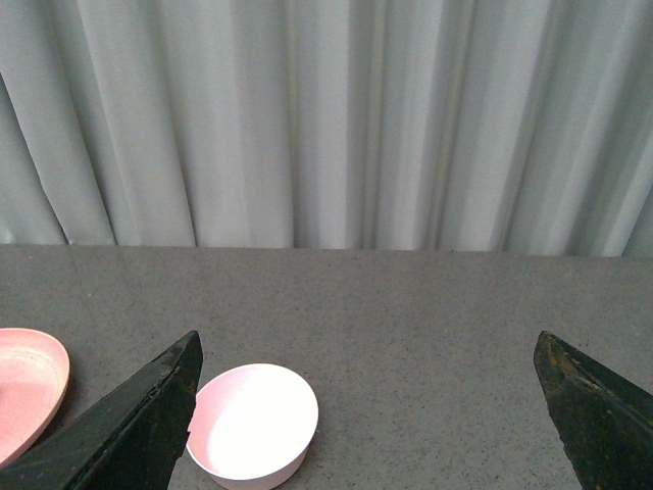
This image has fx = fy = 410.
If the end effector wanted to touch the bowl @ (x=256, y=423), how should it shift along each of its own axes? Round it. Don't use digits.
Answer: eight centimetres to the left; twenty-nine centimetres down; nineteen centimetres forward
